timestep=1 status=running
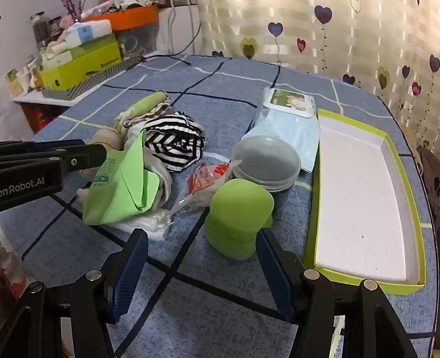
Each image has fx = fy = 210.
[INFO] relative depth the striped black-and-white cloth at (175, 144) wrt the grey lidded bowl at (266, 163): 4.9 cm
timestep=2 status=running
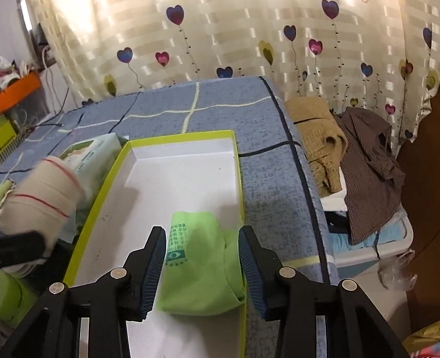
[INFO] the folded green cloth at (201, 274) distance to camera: 16.1 cm
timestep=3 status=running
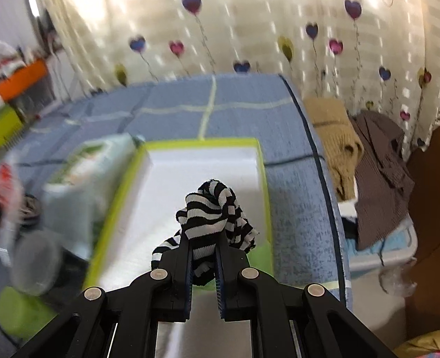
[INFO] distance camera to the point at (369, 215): 46.9 cm
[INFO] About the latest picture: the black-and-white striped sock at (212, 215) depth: 10.9 cm
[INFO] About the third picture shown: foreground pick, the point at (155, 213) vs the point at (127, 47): The point at (155, 213)
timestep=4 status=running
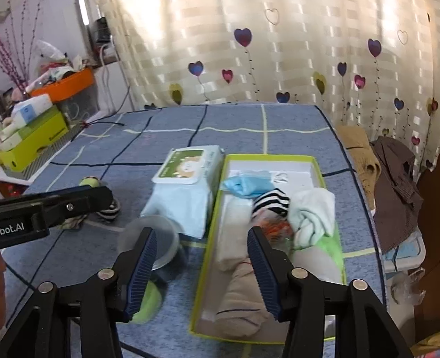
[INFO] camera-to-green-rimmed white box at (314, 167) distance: 33.2 cm
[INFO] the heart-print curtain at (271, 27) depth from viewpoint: 48.7 cm
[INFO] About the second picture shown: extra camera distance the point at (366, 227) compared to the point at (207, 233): 27.5 cm
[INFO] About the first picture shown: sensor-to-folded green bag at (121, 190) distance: 16.3 cm
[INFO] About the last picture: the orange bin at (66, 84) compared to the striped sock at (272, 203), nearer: The striped sock
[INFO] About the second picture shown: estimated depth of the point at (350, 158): 52.8 cm
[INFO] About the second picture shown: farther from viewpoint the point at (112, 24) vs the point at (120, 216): The point at (112, 24)
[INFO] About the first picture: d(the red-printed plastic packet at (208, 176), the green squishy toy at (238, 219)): 5.3 cm
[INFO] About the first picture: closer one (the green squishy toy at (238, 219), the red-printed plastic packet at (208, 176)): The green squishy toy
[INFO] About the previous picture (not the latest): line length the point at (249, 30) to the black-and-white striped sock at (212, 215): 53.8 cm
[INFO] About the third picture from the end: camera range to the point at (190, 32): 50.1 cm
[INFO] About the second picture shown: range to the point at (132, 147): 28.8 cm
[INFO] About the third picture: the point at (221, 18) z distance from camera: 43.6 cm
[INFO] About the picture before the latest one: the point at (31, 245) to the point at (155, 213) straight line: 15.0 cm
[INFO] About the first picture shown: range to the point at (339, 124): 32.9 cm
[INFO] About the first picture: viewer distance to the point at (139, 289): 16.6 cm
